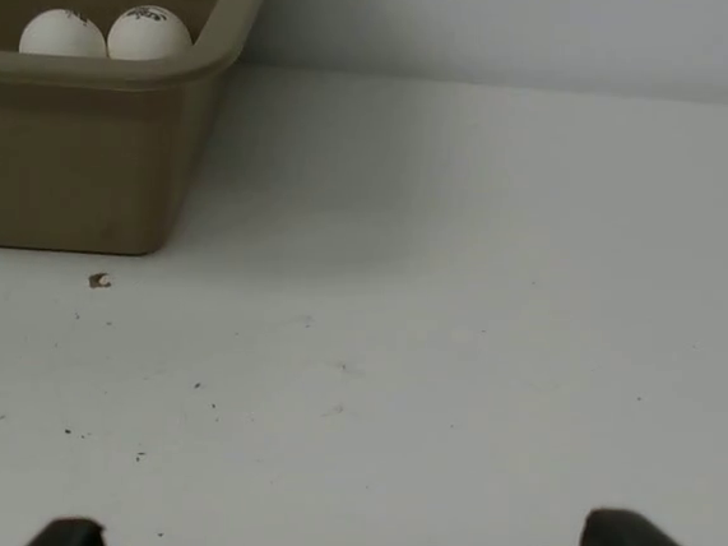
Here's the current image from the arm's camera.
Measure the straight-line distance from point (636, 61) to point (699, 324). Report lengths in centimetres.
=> Roughly 20.7 centimetres in a straight line.
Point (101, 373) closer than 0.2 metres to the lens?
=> nope
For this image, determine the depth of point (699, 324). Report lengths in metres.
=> About 0.431 metres.
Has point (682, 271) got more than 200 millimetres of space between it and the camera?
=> yep
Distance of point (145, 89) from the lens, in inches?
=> Roughly 14.9 inches from the viewpoint.
